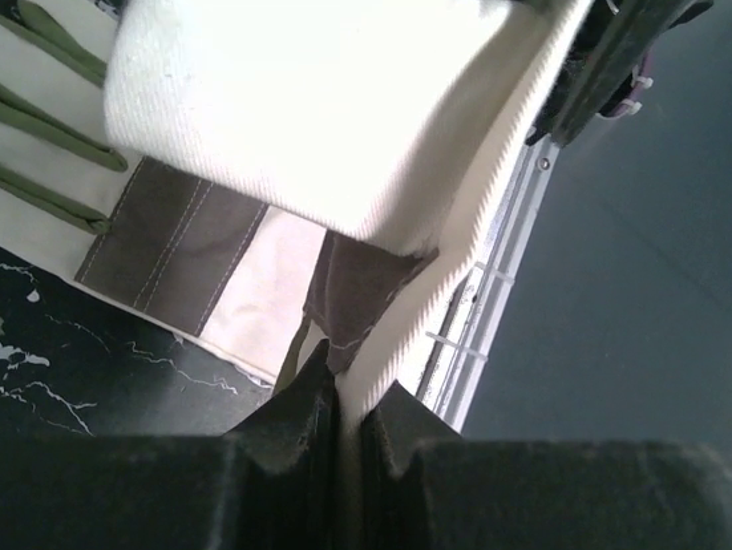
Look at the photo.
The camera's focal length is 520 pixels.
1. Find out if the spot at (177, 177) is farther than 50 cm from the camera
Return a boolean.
False
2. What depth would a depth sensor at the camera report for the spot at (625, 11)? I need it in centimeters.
10.8 cm.
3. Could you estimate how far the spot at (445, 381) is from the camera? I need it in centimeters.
38.6 cm.
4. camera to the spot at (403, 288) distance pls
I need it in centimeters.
10.5 cm.
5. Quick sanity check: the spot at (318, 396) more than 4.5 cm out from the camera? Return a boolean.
True
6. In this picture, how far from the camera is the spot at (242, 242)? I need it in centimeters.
30.9 cm.
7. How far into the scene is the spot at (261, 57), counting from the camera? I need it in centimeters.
9.0 cm.
